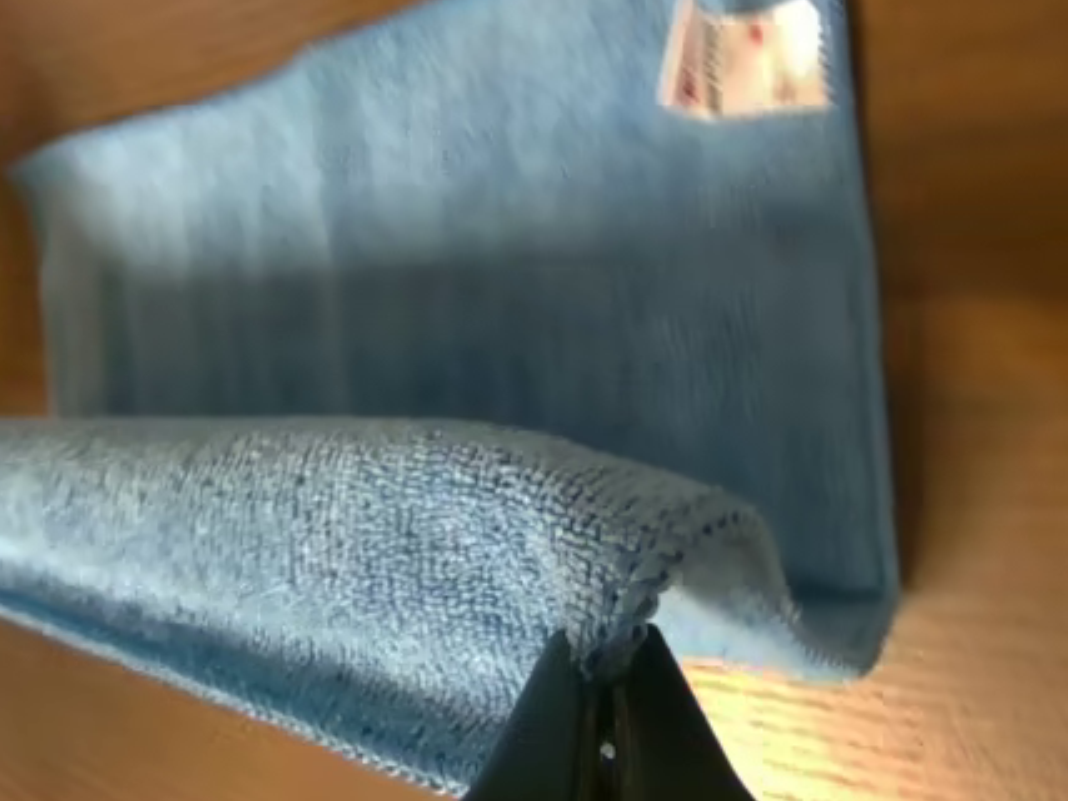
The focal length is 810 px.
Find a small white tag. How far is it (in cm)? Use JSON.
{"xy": [741, 53], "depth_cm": 16.5}
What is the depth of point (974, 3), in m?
0.144
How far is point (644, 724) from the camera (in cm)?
6.9
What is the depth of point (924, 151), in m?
0.150
